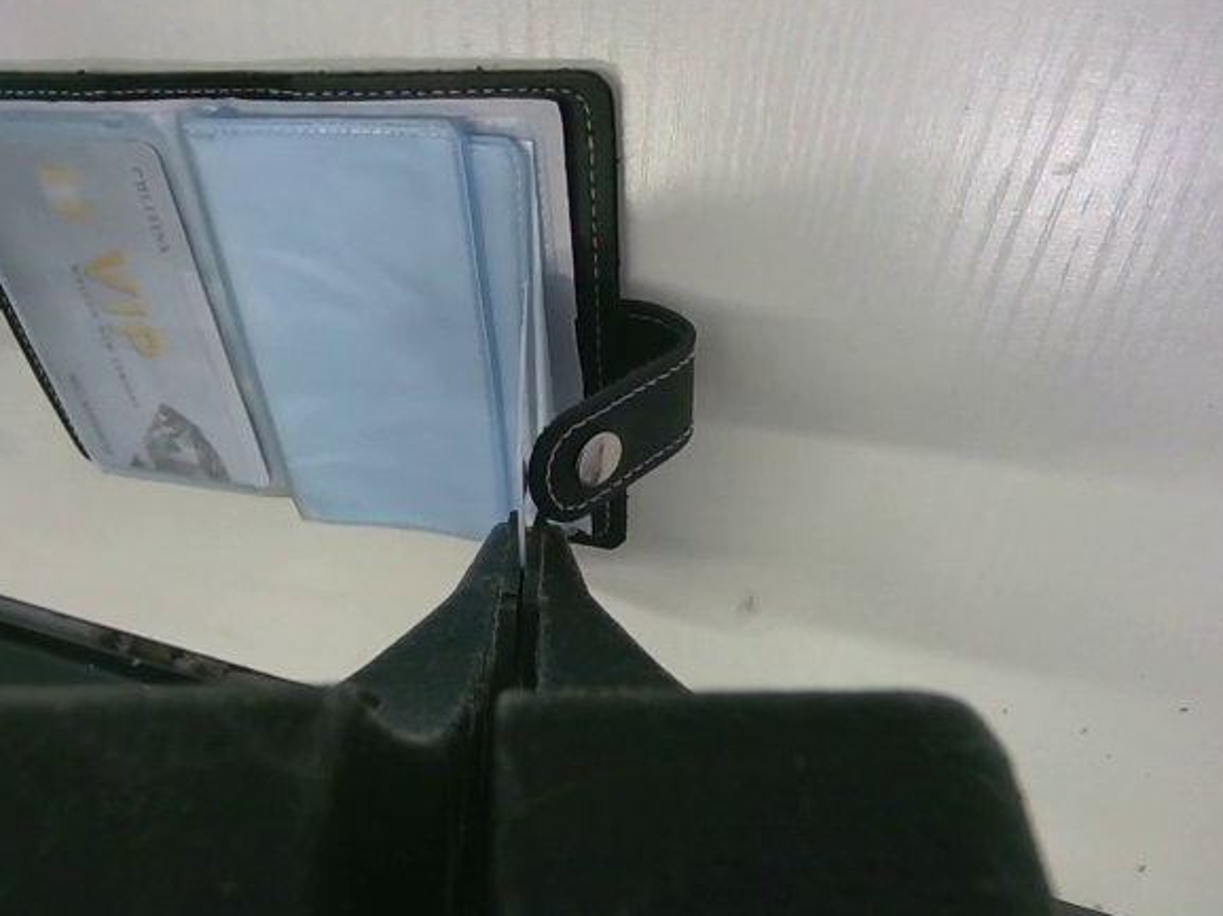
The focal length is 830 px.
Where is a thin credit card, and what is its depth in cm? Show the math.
Pixel: (72, 210)
Endpoints: (30, 118), (202, 482)
Span in the image = √((202 - 30)² + (482 - 118)²) = 403 px
Physical span ≈ 9.0 cm
Depth = focal length × physical span / span in the image = 830 × 9.0 / 403 = 18.5 cm
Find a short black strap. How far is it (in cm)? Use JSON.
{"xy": [646, 411], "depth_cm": 13.6}
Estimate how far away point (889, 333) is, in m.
0.14
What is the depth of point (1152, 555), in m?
0.15
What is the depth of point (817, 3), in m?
0.12
